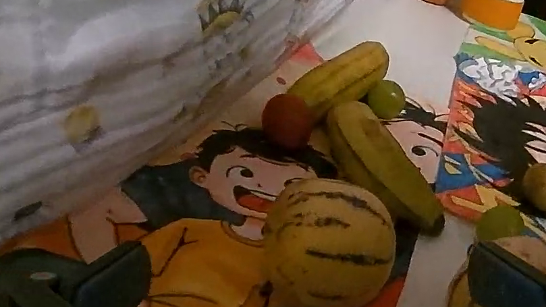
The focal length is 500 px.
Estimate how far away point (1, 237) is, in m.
0.15
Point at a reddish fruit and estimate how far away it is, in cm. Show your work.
Pixel: (287, 121)
Opposite edges: (262, 110), (312, 130)
Span in the image = √((312 − 262)² + (130 − 110)²) = 54 px
Actual span ≈ 3.0 cm
Distance = focal length × actual span / span in the image = 500 × 3.0 / 54 = 27.8 cm
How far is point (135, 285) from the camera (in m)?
0.12
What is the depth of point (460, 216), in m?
0.26
